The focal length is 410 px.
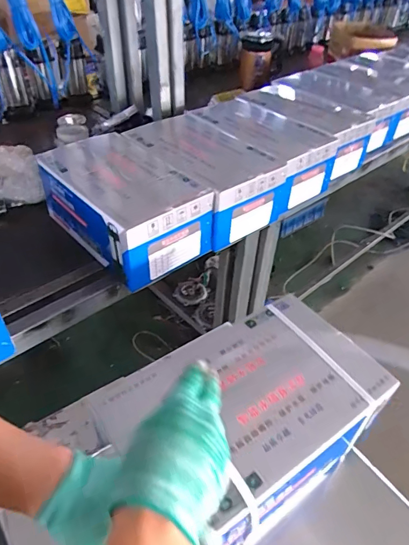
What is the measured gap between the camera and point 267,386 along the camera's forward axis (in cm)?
59.4

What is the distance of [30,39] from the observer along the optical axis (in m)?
1.15

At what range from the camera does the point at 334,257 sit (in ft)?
6.94

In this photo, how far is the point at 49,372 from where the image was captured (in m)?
1.72

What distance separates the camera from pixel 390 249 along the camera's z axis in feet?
7.26

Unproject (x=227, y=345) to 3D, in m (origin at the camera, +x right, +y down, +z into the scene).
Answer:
(0.037, 0.115, 0.646)

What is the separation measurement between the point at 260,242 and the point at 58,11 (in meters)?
0.87

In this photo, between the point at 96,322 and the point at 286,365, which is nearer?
the point at 286,365

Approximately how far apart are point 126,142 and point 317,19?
4.810 ft

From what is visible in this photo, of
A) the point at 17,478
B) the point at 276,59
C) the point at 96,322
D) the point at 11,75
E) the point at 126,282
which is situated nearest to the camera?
the point at 17,478

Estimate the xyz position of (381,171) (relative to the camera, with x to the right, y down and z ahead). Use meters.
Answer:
(1.151, -0.656, 2.658)

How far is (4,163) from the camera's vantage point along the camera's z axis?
1.05m

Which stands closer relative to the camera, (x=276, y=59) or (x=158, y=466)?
(x=158, y=466)

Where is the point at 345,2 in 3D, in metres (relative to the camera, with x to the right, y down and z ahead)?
(0.680, -1.302, 1.978)

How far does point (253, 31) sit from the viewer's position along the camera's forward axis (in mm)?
1852

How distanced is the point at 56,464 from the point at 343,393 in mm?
399

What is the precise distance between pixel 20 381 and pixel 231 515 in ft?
4.72

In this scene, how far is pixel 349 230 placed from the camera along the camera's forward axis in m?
2.20

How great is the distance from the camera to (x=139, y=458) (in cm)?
32.1

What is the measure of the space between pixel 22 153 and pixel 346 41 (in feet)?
5.88

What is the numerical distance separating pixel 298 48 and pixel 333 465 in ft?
6.73

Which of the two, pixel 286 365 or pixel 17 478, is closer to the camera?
pixel 17 478

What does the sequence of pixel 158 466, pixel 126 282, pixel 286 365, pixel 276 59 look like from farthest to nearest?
pixel 276 59 > pixel 126 282 > pixel 286 365 > pixel 158 466
